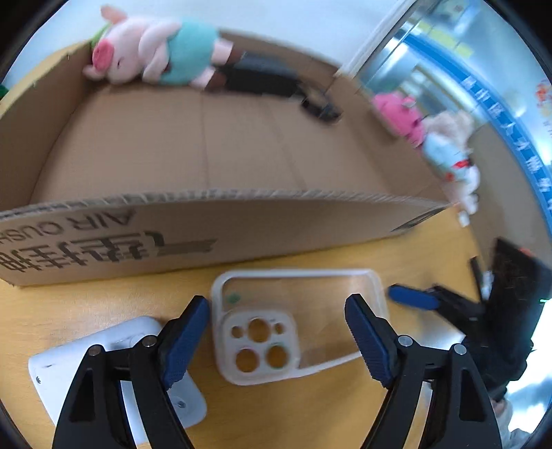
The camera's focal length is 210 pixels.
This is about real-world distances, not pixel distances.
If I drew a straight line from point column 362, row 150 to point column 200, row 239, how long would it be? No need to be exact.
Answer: roughly 0.31 meters
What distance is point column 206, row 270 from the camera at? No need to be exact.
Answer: roughly 0.13 meters
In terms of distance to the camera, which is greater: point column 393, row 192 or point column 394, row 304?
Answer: point column 393, row 192
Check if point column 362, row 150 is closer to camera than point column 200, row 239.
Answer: no
